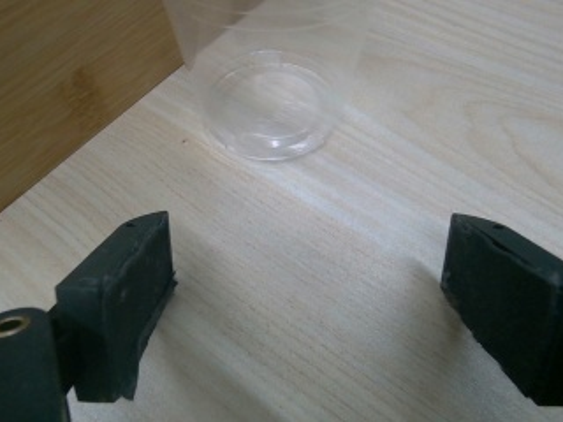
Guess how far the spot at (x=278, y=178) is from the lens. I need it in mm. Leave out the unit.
122
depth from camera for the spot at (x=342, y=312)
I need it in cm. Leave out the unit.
9.9
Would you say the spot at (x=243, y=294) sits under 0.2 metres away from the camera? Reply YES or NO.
YES
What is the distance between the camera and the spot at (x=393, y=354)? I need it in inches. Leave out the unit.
3.7
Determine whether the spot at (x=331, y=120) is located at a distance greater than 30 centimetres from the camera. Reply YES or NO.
NO
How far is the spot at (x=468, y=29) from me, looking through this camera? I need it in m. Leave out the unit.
0.161
